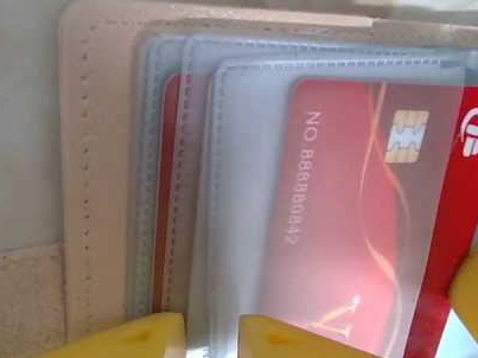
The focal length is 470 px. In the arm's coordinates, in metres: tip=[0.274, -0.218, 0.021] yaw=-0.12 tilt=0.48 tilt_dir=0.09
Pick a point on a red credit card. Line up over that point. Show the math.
Red credit card: pixel (378, 221)
Spot straight below the gripper: (206, 333)
Offset right in the image ≈ 0.040 m
Offset up in the image ≈ 0.018 m
Image right, in the arm's axes = (cos(yaw), sin(yaw)) = (cos(-0.12), sin(-0.12)) = (0.993, -0.120)
Image up, in the arm's axes = (-sin(yaw), cos(yaw)) = (0.120, 0.993)
Move = offset right × image right + offset up × image up = 0.040 × (0.993, -0.120) + 0.018 × (0.120, 0.993) = (0.042, 0.013) m
New position = tip + move = (0.274, -0.218) + (0.042, 0.013) = (0.316, -0.205) m
Length of the move = √(0.042² + 0.013²) = 0.044 m
Lined up before moving (within 0.02 m)? 0.044 ≥ 0.02, so no
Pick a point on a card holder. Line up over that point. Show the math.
Card holder: pixel (100, 149)
Spot straight below the gripper: (206, 333)
Offset right in the image ≈ -0.017 m
Offset up in the image ≈ 0.040 m
Image right, in the arm's axes = (cos(yaw), sin(yaw)) = (cos(-0.12), sin(-0.12)) = (0.993, -0.120)
Image up, in the arm's axes = (-sin(yaw), cos(yaw)) = (0.120, 0.993)
Move = offset right × image right + offset up × image up = -0.017 × (0.993, -0.120) + 0.040 × (0.120, 0.993) = (-0.012, 0.042) m
New position = tip + move = (0.274, -0.218) + (-0.012, 0.042) = (0.262, -0.176) m
Length of the move = √((-0.012)² + 0.042²) = 0.044 m
Lined up before moving (within 0.02 m)? 0.044 ≥ 0.02, so no
